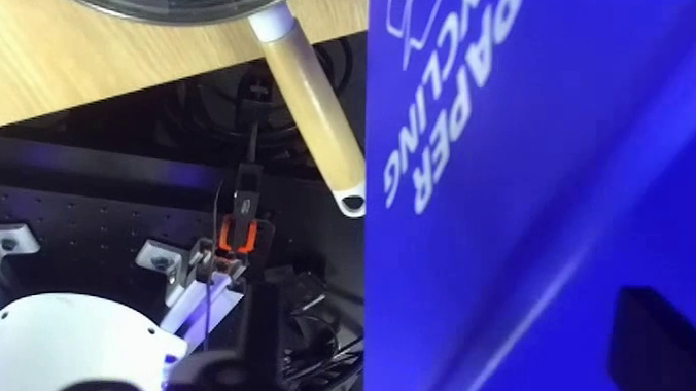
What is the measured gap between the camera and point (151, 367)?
2.082ft

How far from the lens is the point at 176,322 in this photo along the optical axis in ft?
2.11

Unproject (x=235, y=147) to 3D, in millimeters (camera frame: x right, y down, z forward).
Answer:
(-89, -38, 594)

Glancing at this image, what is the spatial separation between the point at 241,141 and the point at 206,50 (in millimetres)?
155

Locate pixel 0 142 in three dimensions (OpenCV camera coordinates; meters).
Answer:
(-0.252, -0.038, 0.540)

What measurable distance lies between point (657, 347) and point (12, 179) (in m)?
0.52

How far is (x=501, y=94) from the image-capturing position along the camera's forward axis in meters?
0.15

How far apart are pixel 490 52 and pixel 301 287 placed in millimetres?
534

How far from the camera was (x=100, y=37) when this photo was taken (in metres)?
0.45

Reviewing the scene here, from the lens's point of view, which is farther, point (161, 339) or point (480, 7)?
point (161, 339)

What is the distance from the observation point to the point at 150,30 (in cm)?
44.2

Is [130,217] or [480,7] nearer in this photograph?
[480,7]

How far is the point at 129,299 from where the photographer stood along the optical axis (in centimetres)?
66.2

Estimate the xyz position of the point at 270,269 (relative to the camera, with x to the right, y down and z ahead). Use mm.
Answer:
(-69, 65, 659)

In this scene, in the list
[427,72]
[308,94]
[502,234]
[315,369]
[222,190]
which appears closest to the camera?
[502,234]

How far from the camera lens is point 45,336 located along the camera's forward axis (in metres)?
0.59

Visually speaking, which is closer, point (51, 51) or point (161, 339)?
point (51, 51)

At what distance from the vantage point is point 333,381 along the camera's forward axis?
75.5cm

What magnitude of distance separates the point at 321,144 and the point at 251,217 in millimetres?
167

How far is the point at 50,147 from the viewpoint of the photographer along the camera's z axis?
544 millimetres

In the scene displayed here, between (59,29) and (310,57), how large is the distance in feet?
0.56

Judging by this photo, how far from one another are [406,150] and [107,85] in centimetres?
31.3

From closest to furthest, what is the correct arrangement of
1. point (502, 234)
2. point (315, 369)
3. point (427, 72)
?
1. point (502, 234)
2. point (427, 72)
3. point (315, 369)
